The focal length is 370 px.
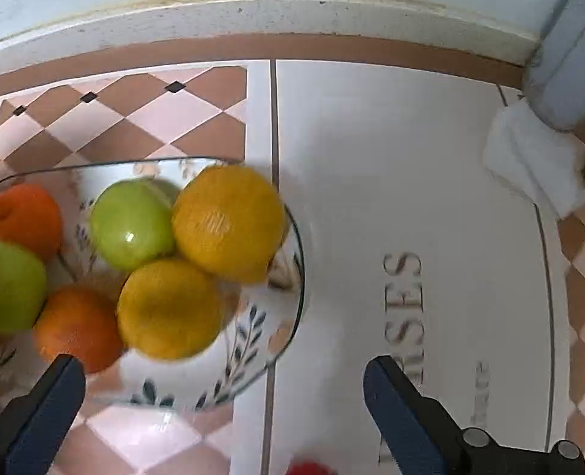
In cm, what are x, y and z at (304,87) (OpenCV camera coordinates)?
(1.3, -12.4, 29.2)

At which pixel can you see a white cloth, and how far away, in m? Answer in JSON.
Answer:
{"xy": [527, 154], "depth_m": 0.276}

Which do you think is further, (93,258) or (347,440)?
(93,258)

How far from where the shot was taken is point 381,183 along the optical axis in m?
0.267

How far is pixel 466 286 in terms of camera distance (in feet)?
0.809

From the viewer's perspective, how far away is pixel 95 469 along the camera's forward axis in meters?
0.191

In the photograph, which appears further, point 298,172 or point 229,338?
point 298,172

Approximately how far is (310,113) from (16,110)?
0.930 ft

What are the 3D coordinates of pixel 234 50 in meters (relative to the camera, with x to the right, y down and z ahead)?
(-0.046, -0.169, 0.303)

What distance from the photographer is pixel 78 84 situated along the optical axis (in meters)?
0.289

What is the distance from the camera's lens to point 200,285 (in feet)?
0.606

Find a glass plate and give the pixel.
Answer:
[286, 322]

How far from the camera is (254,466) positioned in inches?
7.96

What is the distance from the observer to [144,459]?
0.197 meters

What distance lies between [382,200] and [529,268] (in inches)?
5.34

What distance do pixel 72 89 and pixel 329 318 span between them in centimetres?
30.2

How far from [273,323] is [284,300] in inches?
0.58

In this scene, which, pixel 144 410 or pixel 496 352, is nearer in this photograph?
pixel 144 410

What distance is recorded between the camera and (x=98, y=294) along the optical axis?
18.7 cm
